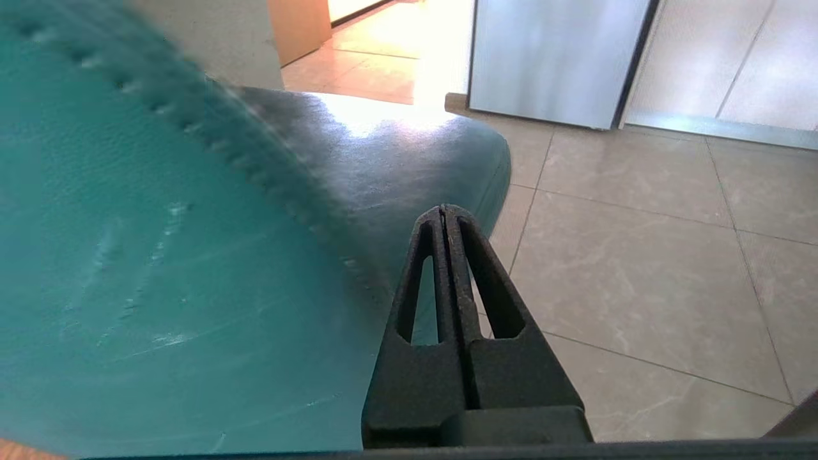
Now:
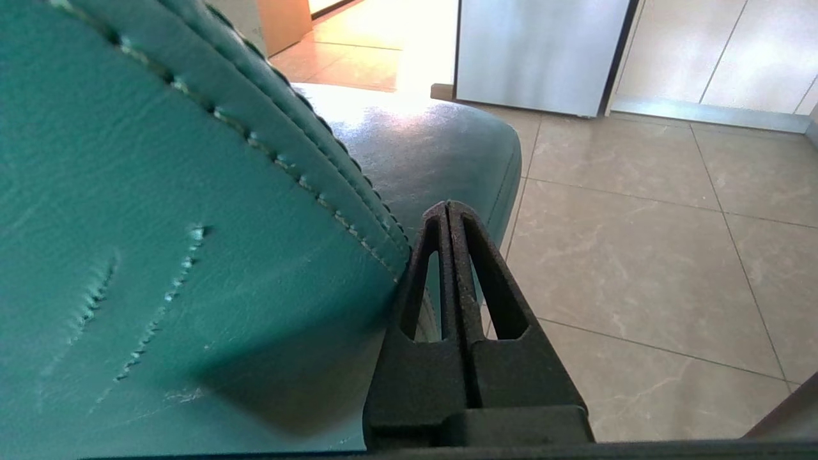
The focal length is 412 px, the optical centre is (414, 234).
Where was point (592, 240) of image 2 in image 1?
[599, 254]
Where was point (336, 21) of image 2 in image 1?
[356, 29]
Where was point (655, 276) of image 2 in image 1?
[662, 292]
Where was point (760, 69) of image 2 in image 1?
[780, 84]
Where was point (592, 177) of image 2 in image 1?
[603, 190]
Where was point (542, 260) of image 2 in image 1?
[547, 272]
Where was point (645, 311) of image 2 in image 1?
[650, 327]
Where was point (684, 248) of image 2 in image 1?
[693, 265]
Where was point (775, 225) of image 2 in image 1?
[791, 244]
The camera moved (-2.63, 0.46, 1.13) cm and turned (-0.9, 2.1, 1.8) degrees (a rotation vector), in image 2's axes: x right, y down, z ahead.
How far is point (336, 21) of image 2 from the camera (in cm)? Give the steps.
Match in image 1: (356, 29)
Lens distortion: small
Without the rotation = (356, 29) rotated by (0.9, -2.1, -1.8) degrees = (333, 22)
Disparity in x = 333 - 336 = -3 px, too small to triangulate
Depth by eye ≈ 298.8 cm
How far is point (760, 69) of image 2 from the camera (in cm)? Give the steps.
Match in image 1: (780, 84)
Lens distortion: small
Without the rotation = (780, 84) rotated by (0.9, -2.1, -1.8) degrees = (751, 70)
Disparity in x = 751 - 760 = -9 px, too small to triangulate
Depth by eye ≈ 152.7 cm
